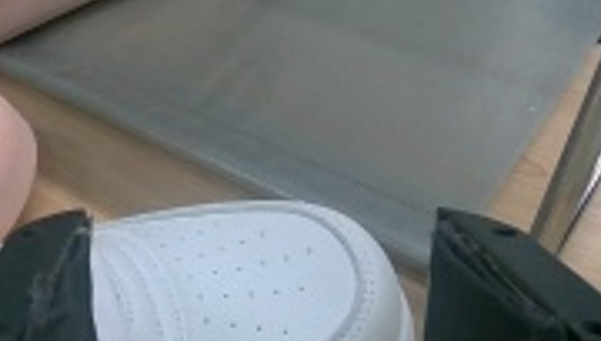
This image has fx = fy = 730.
### Which is the more faraway one, pixel (x=115, y=242) or pixel (x=535, y=48)?
pixel (x=535, y=48)

### Which is the more faraway one, the white sneaker at (x=228, y=325) or pixel (x=348, y=118)?
pixel (x=348, y=118)

### Which is the more faraway one, pixel (x=262, y=122) or pixel (x=275, y=239)?
pixel (x=262, y=122)

### Which is the more faraway one, pixel (x=298, y=162) or pixel (x=225, y=212)?
pixel (x=298, y=162)

### Say how far the white sneaker at (x=228, y=325) is from pixel (x=275, y=239). Answer in cm. A rough figure will do.
roughly 4 cm

